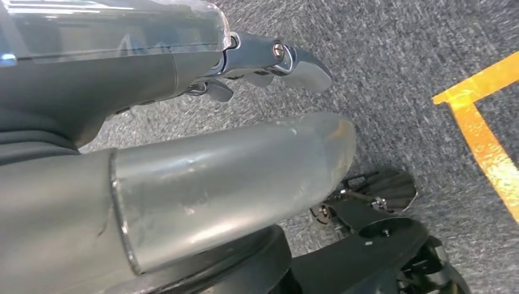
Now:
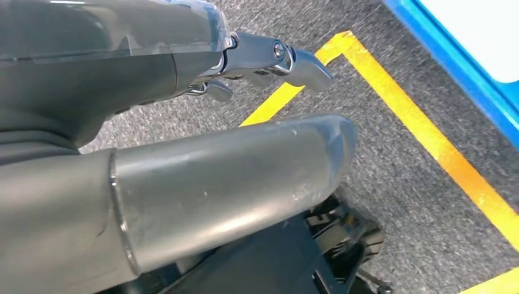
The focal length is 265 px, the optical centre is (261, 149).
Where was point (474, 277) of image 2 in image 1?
out of view
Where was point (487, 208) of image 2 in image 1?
out of view
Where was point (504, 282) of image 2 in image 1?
out of view
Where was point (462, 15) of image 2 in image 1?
out of view
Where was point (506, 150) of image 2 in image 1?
out of view
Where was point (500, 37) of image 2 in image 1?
out of view
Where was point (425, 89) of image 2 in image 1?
out of view
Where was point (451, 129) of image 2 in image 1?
out of view
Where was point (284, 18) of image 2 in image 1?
out of view
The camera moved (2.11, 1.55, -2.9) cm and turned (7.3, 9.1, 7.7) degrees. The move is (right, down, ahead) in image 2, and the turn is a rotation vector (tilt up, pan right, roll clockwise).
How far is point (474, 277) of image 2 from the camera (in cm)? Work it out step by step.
Match in image 1: out of view, so can't triangulate
Depth by eye ≈ 21.1 cm
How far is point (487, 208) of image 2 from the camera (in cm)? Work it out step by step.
Match in image 1: out of view, so can't triangulate
Depth by eye ≈ 19.9 cm
